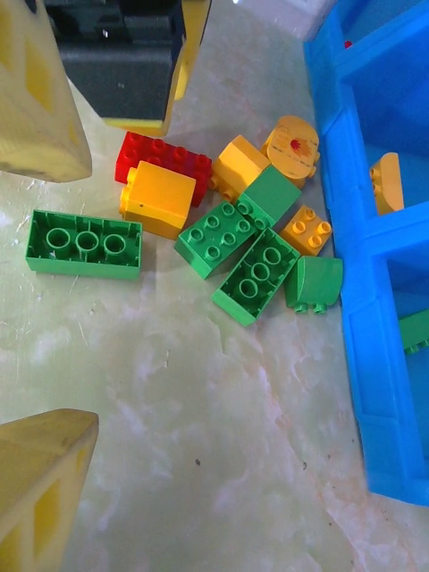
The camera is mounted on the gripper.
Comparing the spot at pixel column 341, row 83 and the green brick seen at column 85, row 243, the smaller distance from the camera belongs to the green brick seen at column 85, row 243.
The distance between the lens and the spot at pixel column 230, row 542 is 7.7 in.
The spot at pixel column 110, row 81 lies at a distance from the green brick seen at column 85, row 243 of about 3.6 in.
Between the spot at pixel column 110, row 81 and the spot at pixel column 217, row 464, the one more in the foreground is the spot at pixel column 110, row 81.
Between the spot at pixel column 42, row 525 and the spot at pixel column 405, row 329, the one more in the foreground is the spot at pixel column 42, row 525.
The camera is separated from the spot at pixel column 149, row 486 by 7.6 in.
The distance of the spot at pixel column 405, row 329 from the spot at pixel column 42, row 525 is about 9.4 in.
